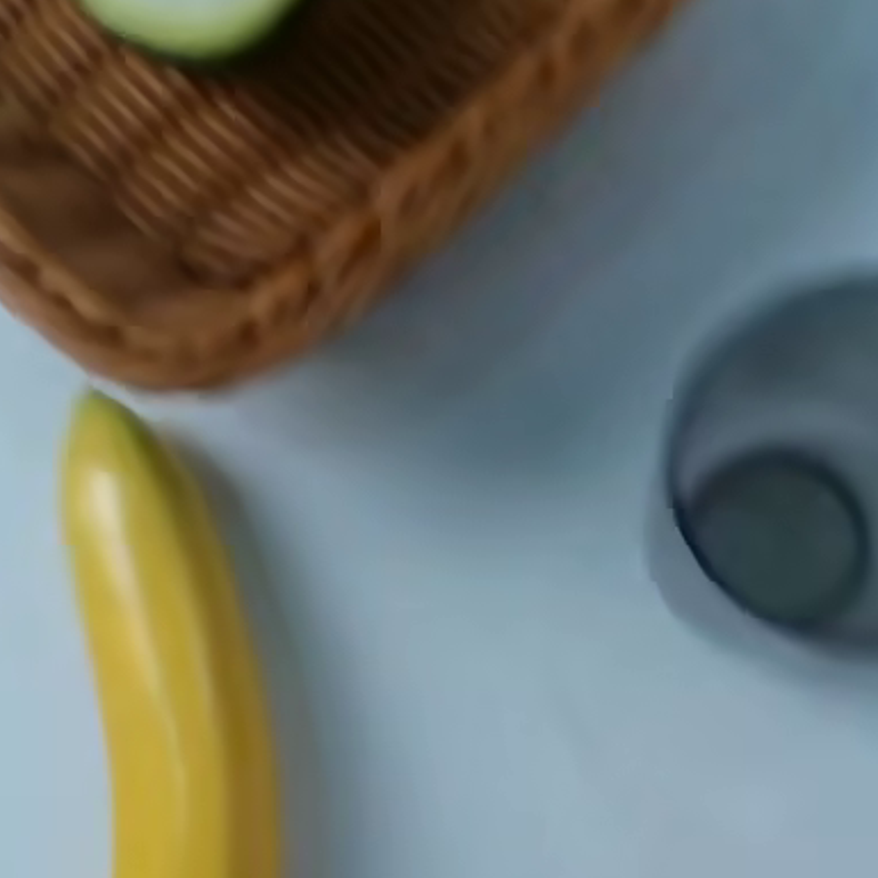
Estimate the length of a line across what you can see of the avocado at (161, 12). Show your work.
Actual size ≈ 4.6 cm
Edges: (87, 12), (290, 12)
Size in pixels = 290 - 87 = 203 px
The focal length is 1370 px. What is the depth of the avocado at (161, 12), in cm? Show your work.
Depth = focal length · actual size / size in pixels = 1370 · 4.6 / 203 = 31.0 cm
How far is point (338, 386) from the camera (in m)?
0.347
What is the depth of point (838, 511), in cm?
32.8
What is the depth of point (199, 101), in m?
0.344
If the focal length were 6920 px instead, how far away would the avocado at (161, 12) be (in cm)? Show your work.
Depth = focal length · actual size / size in pixels = 6920 · 4.6 / 203 = 156.8 cm
